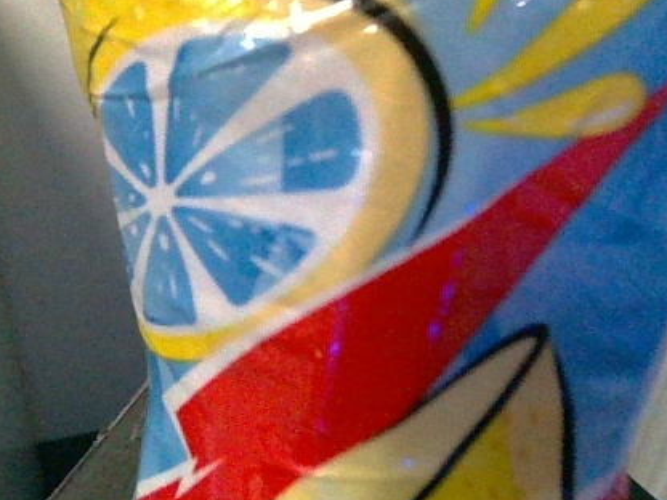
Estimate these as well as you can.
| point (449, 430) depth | 67 mm |
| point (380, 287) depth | 71 mm |
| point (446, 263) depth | 73 mm |
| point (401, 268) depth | 72 mm |
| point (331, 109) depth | 74 mm |
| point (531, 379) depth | 70 mm |
